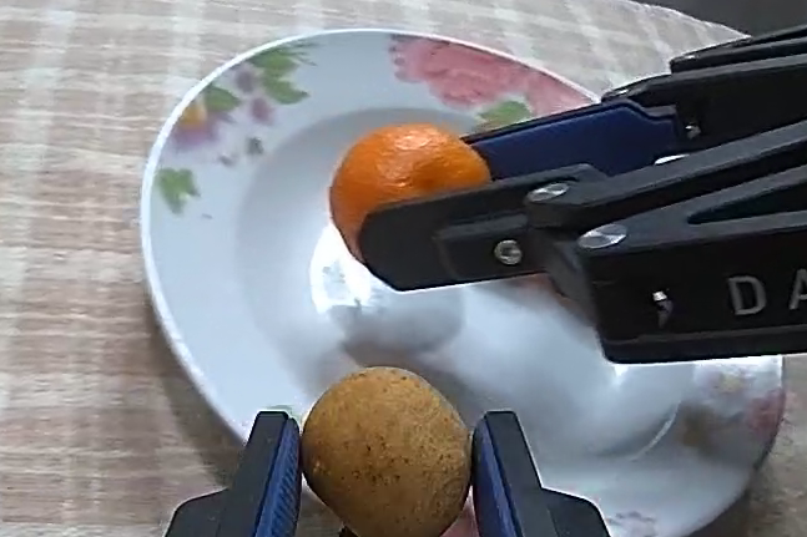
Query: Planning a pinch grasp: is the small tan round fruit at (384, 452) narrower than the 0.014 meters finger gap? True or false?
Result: False.
